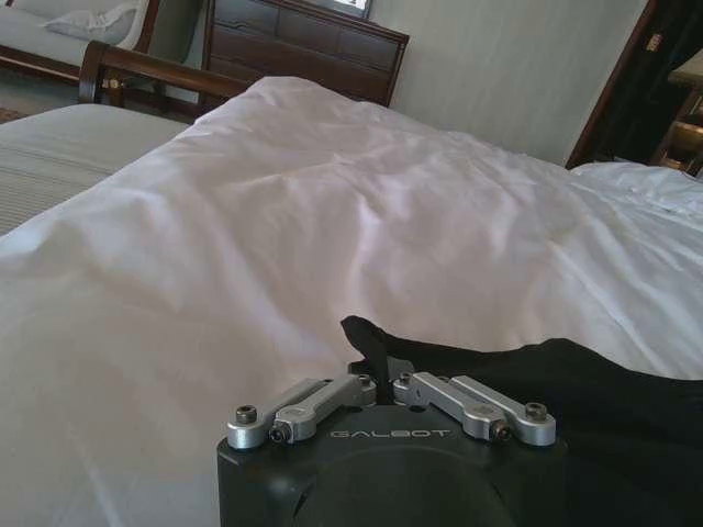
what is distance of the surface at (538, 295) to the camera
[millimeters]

That's 416 millimeters.

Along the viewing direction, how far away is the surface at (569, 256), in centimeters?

Close to 51.4 centimeters.

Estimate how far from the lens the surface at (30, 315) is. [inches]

Depth: 7.0 inches.

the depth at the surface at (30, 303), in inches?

I'd estimate 7.2 inches.

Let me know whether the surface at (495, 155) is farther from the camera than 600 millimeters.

yep

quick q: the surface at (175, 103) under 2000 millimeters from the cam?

nope

